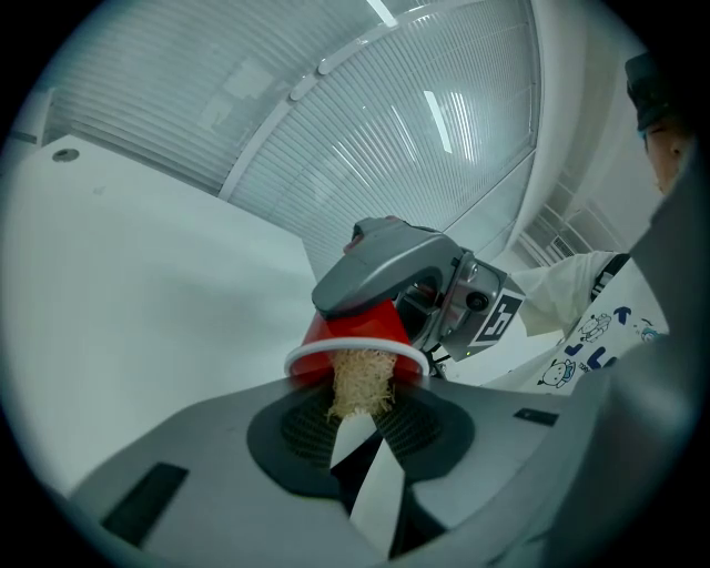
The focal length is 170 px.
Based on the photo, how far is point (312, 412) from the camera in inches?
2.59

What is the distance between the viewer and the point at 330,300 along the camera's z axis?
7.7 centimetres

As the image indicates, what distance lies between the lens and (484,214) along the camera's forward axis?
1.058m

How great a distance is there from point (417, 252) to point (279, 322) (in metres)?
0.284

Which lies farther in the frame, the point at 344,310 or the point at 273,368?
the point at 273,368

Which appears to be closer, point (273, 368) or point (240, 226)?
point (273, 368)

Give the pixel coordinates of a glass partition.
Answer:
[366,123]

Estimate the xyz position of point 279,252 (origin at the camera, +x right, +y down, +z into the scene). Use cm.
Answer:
(-19.8, -7.4, 42.1)

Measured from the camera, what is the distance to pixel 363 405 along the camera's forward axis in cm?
7.9

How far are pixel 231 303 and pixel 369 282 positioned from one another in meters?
0.263

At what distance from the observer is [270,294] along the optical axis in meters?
0.315

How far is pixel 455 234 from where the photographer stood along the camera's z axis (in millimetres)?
1098

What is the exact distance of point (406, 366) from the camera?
85mm

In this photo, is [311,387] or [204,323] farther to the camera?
[204,323]

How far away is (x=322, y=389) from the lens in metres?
0.076

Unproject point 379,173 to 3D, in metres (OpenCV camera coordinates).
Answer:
(0.099, -0.399, 0.558)

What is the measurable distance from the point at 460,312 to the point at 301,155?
0.540 m

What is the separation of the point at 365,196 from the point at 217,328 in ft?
2.063
